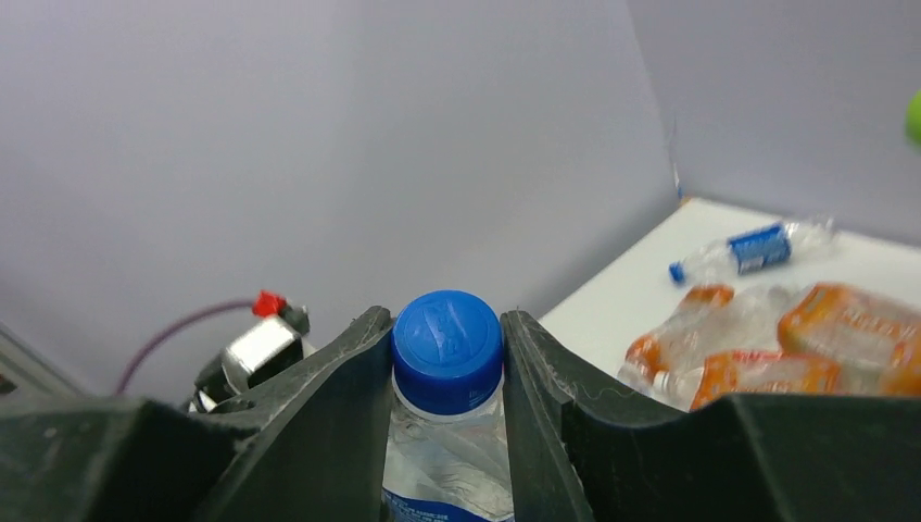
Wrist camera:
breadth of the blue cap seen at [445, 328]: 2.6cm.
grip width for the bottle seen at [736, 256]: 6.1cm.
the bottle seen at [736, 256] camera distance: 72.4cm.
